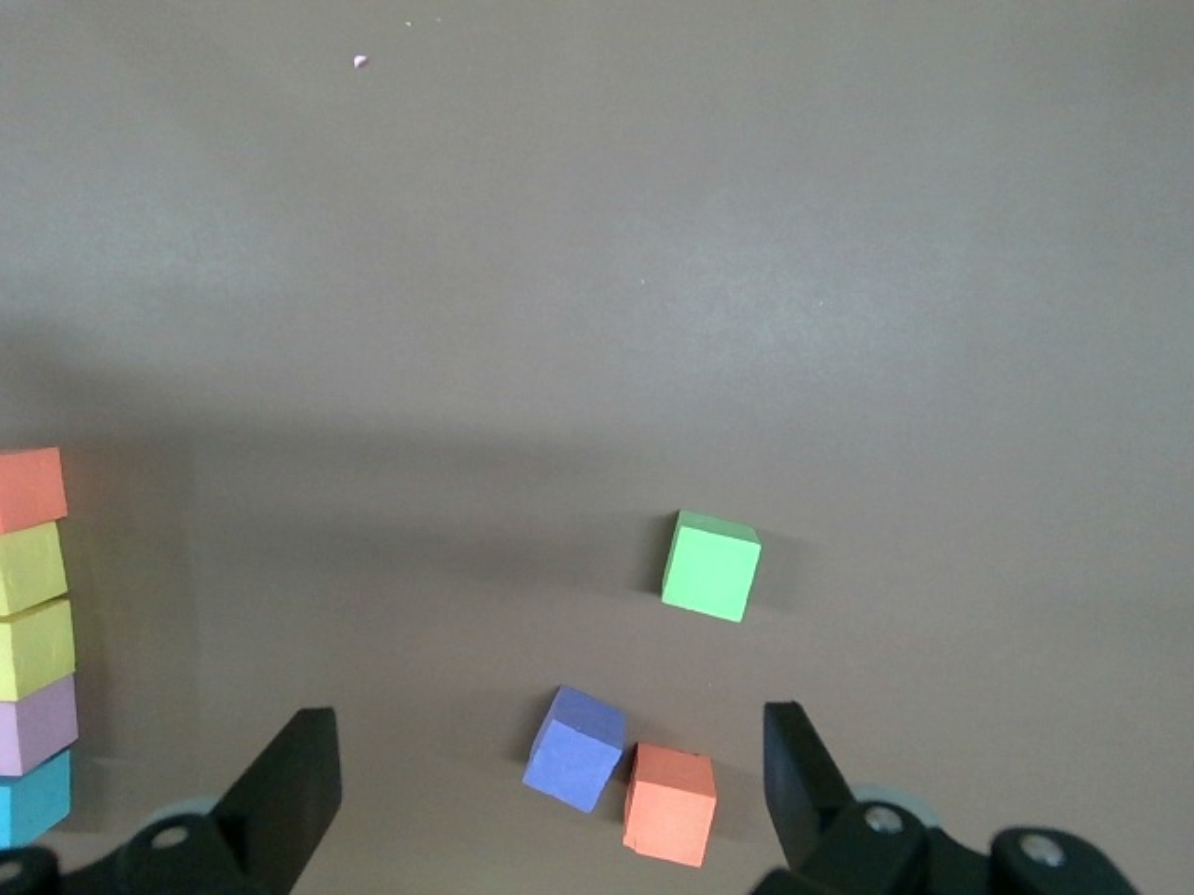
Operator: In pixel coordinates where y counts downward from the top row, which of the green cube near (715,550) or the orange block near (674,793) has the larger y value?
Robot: The orange block.
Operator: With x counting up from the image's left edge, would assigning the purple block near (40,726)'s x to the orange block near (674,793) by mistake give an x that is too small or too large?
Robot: Too small.
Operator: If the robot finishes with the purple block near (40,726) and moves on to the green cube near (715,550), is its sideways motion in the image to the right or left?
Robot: Right.
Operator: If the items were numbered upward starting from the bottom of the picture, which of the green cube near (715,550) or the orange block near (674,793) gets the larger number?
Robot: The green cube.
